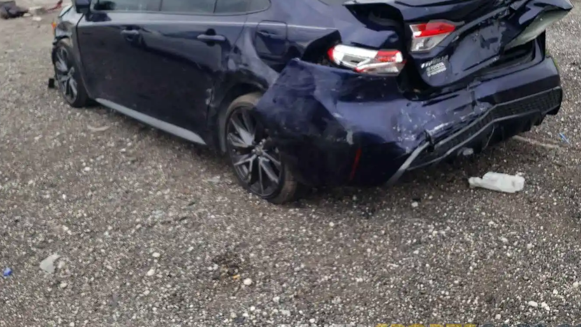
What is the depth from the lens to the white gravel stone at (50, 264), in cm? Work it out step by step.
Edge pixels: (53, 253), (47, 273)
True span across the line of sight: about 11.0 cm
Apparent span = sqrt((53 - 47)^2 + (273 - 253)^2) = 21 px
Focal length: about 670 px
Depth = focal length * true span / apparent span = 670 * 11.0 / 21 = 351.0 cm
